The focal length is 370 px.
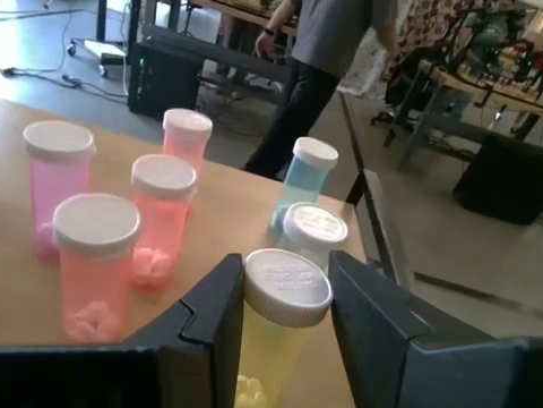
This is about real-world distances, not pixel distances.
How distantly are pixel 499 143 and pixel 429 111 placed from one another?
597 millimetres

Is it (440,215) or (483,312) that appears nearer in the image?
(483,312)

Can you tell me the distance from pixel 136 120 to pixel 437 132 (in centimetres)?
283.7

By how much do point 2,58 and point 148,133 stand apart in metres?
1.415

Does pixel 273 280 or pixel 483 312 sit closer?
pixel 273 280

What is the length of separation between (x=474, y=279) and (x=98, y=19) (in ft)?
12.699

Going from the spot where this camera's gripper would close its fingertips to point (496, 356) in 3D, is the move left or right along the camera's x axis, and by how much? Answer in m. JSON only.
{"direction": "right", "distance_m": 0.021}

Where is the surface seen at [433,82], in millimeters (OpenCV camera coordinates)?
(1506, -1132, 3466)

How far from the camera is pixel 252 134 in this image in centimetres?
303.8

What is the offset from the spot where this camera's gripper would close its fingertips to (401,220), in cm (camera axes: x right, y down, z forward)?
(89.5, 9.6, 248.6)

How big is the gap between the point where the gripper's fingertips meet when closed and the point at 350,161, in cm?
317.3

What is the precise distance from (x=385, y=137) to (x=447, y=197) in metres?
1.063

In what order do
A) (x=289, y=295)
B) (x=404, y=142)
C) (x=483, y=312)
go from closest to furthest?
(x=289, y=295) < (x=483, y=312) < (x=404, y=142)

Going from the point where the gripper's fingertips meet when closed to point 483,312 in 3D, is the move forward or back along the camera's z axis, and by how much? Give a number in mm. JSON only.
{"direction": "forward", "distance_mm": 1897}

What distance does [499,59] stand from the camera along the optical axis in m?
3.284

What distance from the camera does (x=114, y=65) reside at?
3219mm

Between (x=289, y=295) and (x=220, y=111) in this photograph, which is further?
(x=220, y=111)

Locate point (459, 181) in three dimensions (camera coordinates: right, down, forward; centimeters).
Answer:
(163.7, -19.2, 325.7)

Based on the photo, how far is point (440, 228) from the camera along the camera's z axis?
8.825ft

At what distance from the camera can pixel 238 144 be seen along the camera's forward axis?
9.113 ft

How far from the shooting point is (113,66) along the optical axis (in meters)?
3.229

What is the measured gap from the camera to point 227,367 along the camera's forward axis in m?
0.072

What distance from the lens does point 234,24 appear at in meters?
3.085

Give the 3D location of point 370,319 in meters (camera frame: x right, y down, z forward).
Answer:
(0.020, 0.023, 0.075)

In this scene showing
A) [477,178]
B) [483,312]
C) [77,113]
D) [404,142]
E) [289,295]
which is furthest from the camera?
[404,142]

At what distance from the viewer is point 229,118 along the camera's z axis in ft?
10.356

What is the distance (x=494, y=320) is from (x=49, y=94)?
3129 mm
